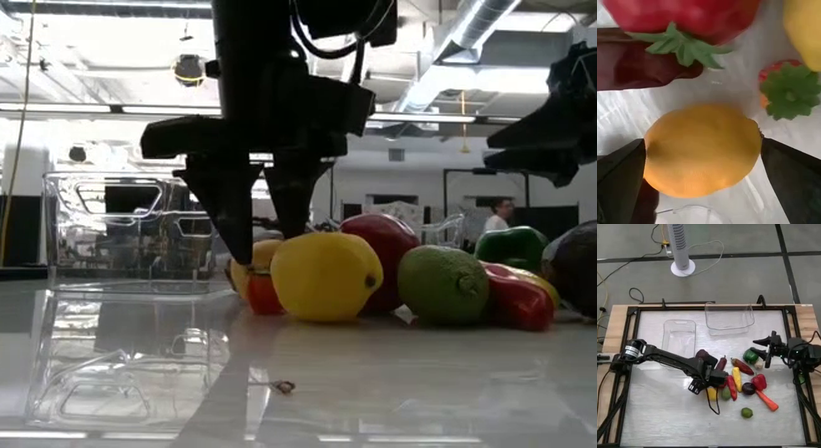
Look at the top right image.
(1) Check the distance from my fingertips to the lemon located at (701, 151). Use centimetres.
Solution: 1.2 cm.
